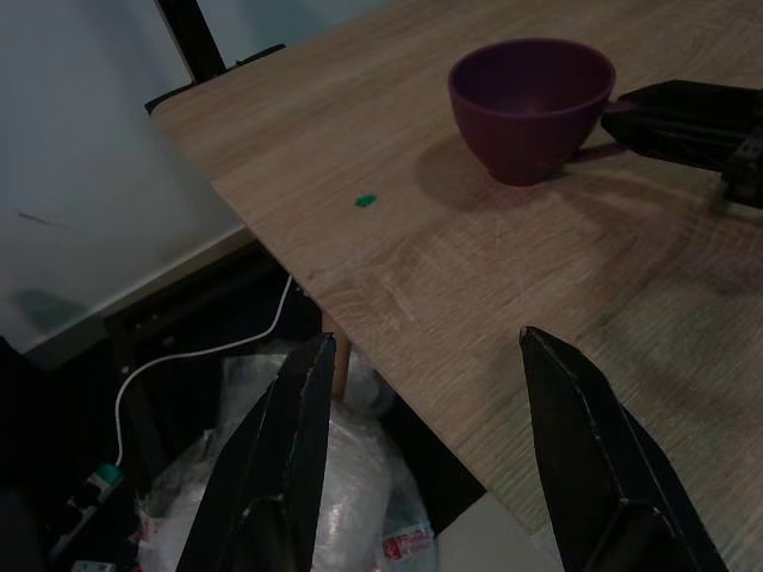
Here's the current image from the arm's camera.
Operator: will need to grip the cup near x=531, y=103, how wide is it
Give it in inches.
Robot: Around 3.9 inches
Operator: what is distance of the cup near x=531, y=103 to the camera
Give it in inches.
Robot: Around 13.5 inches
